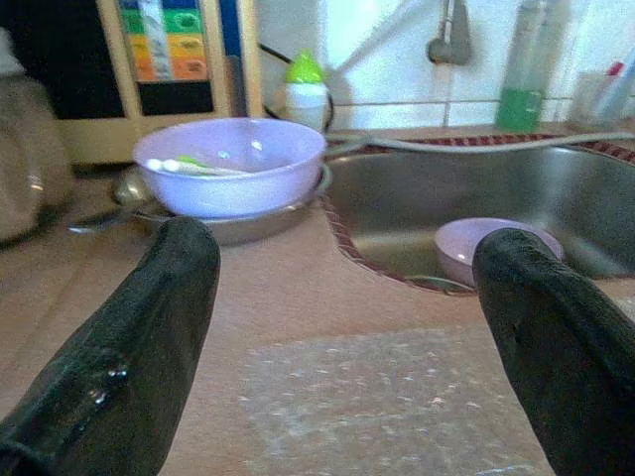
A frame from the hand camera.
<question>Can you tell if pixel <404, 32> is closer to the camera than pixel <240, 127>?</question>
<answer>No</answer>
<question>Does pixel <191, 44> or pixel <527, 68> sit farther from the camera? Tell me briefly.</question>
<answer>In this photo, of pixel <191, 44> and pixel <527, 68>, the more distant one is pixel <527, 68>.</answer>
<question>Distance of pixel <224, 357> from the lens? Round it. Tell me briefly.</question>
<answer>The depth of pixel <224, 357> is 8 inches.</answer>
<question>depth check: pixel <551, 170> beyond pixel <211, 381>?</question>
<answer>Yes</answer>
